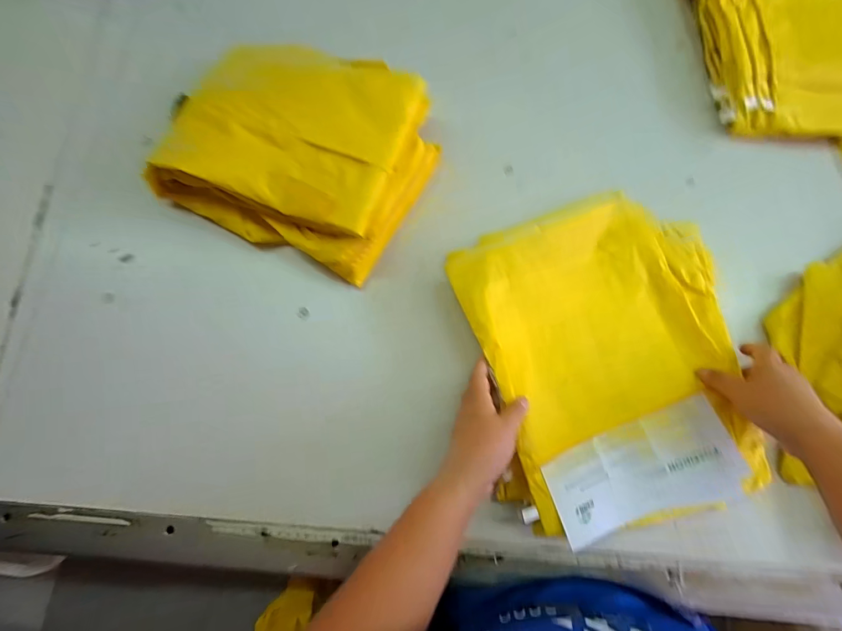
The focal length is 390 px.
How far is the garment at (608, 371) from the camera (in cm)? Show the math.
Endpoints: (557, 210), (668, 517)
True span ≈ 36.9 cm
Span in pixels = sqrt((668 - 557)^2 + (517 - 210)^2) = 326 px
Distance = focal length * true span / span in pixels = 390 * 36.9 / 326 = 44.1 cm
